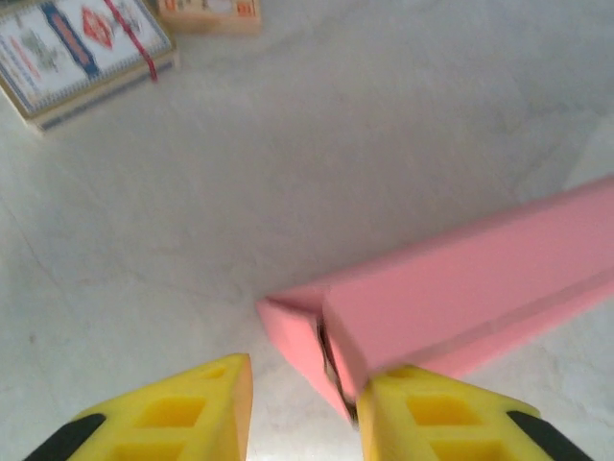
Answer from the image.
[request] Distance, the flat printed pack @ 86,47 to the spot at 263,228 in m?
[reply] 0.135
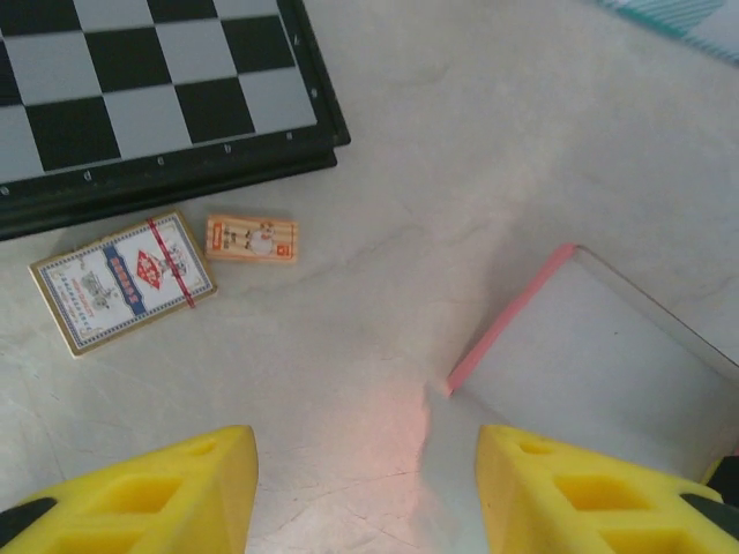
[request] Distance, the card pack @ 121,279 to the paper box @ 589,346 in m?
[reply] 0.359
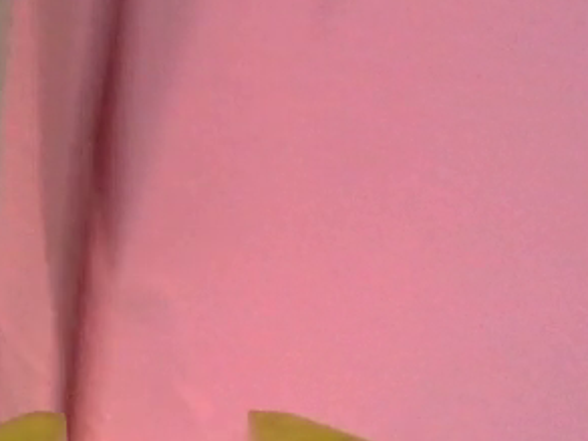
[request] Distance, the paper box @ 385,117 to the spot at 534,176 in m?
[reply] 0.047
